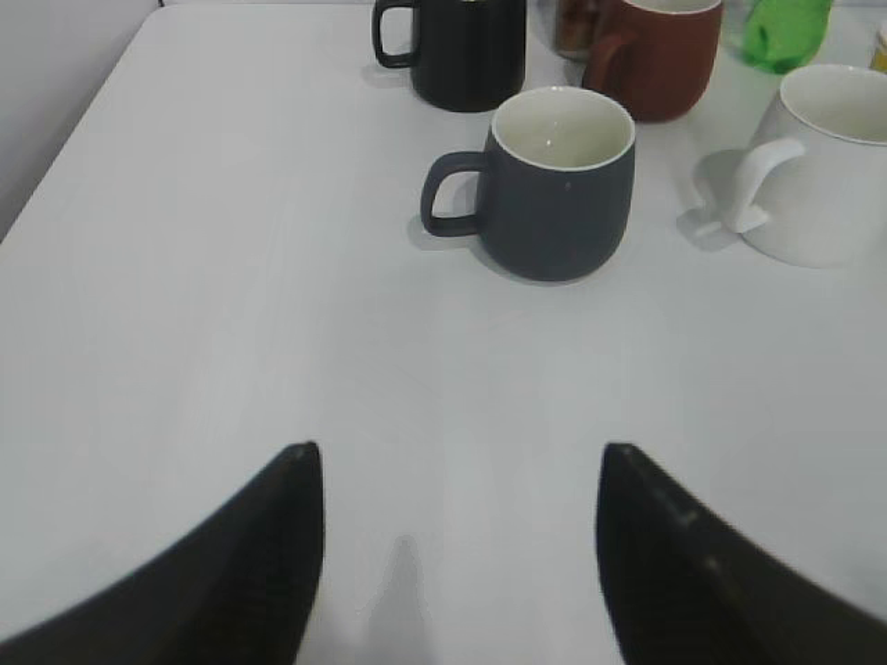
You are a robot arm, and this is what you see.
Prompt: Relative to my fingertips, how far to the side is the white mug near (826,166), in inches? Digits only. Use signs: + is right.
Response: 7.8

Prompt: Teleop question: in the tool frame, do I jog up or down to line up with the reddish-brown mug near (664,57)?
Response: up

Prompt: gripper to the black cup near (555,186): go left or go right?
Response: right

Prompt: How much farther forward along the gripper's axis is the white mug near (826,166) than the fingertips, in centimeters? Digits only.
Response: 26.9

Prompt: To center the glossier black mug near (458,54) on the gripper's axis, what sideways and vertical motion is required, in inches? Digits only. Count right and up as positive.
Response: 0.2, 2.8

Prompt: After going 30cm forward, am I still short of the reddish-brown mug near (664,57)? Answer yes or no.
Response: Yes

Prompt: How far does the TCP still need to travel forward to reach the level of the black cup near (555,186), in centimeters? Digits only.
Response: 25.1

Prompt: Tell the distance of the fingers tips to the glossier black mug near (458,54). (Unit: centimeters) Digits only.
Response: 42.9

